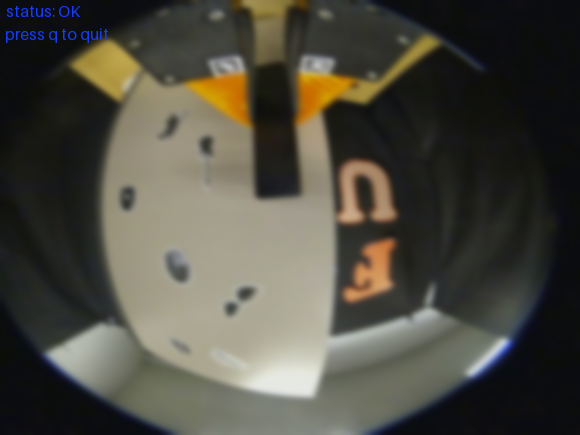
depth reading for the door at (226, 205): 17.6 cm
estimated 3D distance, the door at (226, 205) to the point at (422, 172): 76.7 cm
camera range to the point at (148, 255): 18.3 cm
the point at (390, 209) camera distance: 80.1 cm
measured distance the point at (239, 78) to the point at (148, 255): 22.6 cm
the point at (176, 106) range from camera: 17.2 cm
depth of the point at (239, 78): 7.4 cm
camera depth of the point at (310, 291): 17.5 cm
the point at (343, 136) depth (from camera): 78.9 cm
